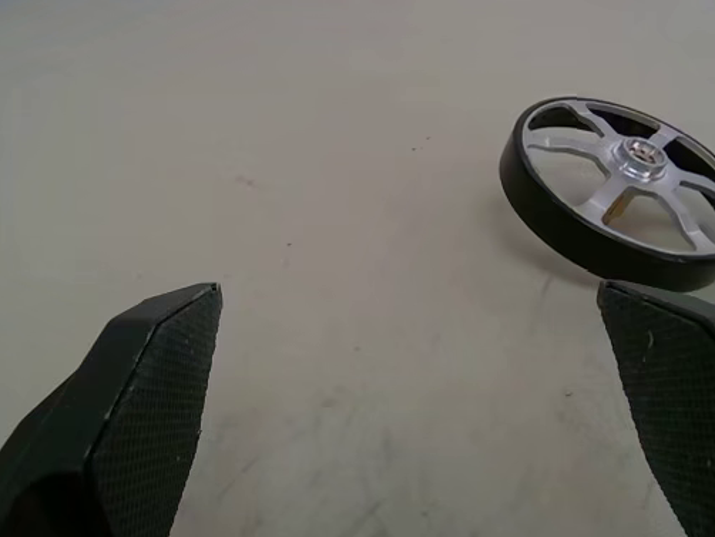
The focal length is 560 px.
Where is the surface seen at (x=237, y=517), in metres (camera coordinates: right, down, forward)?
(-0.027, 0.056, 0.127)

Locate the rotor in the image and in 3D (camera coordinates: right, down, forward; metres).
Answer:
(631, 193), at (0.095, -0.026, 0.193)

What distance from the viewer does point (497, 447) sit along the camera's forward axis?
0.457ft

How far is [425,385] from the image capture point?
156mm

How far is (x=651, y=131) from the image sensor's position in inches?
8.86

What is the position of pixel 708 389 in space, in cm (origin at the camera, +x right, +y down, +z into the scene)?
(4.5, 1.6, 7.3)

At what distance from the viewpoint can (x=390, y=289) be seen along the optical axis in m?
0.190

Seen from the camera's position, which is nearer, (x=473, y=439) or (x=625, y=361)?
(x=625, y=361)

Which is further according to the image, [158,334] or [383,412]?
[383,412]

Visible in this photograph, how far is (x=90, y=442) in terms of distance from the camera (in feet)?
0.192

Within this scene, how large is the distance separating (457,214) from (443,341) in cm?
7.3

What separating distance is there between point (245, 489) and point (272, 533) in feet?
0.042

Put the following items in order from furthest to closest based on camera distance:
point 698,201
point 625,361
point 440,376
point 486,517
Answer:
point 698,201 → point 440,376 → point 486,517 → point 625,361

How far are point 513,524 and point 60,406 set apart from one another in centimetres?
9.9

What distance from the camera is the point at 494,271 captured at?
0.649 feet

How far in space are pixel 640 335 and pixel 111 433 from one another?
7.8 centimetres

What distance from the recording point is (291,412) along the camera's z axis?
0.492 feet

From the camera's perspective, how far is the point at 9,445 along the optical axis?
61mm
